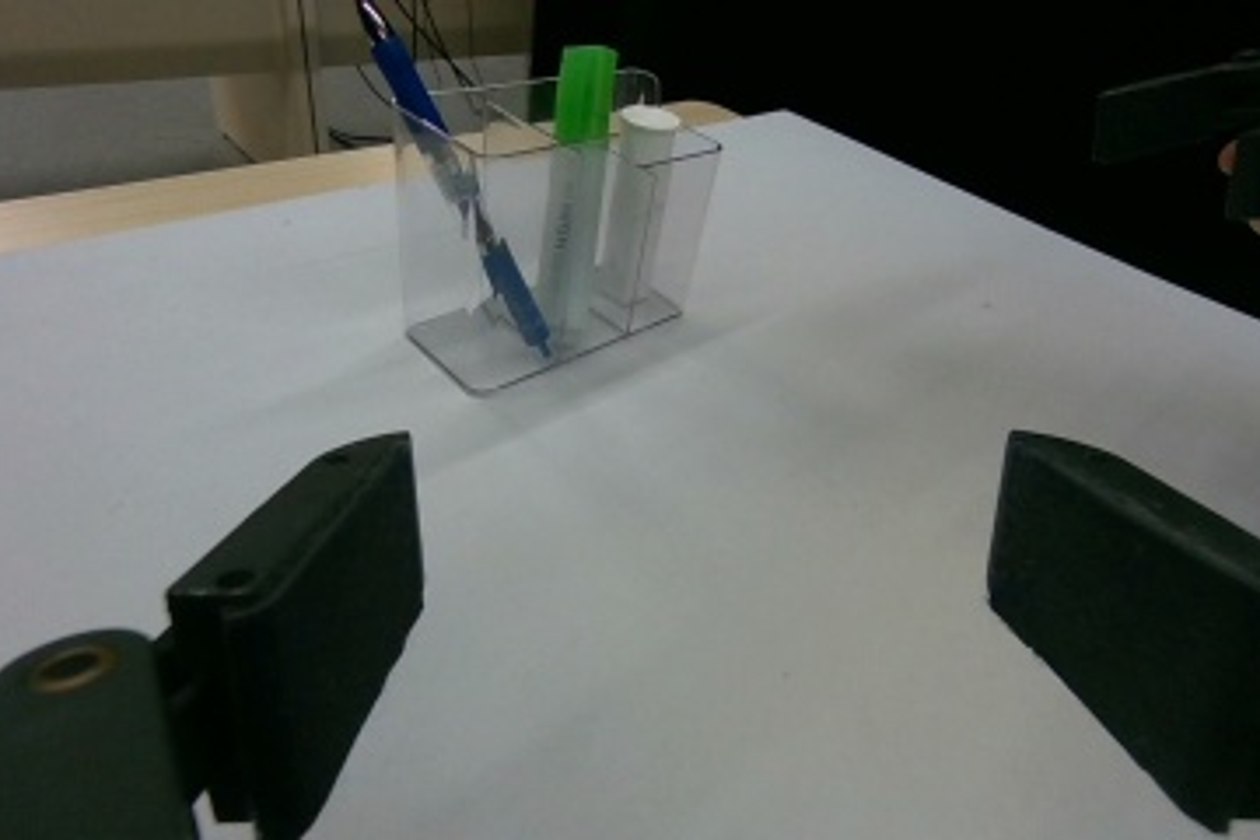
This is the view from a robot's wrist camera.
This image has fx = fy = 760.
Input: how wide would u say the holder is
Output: The real width of the holder is roughly 13.2 cm.
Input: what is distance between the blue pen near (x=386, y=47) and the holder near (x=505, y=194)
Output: The 3D distance between the blue pen near (x=386, y=47) and the holder near (x=505, y=194) comes to 6.8 cm.
